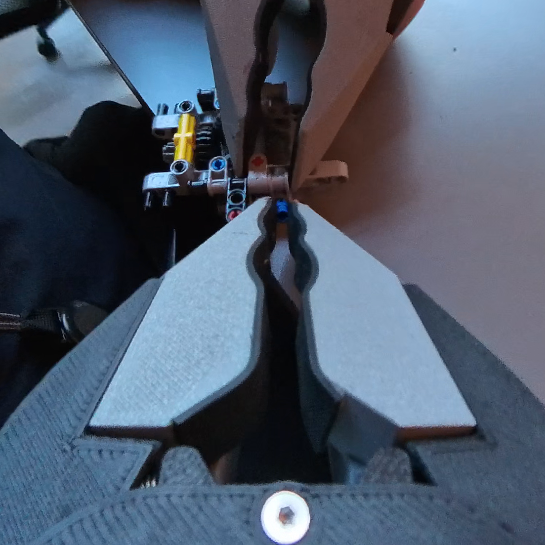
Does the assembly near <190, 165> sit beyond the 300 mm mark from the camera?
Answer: nope
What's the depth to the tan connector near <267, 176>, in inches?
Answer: 6.0 in
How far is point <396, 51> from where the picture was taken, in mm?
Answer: 198 mm
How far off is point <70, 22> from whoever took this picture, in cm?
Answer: 148.8 cm
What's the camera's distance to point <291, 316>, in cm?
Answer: 15.8 cm
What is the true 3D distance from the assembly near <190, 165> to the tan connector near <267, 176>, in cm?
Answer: 3.4 cm
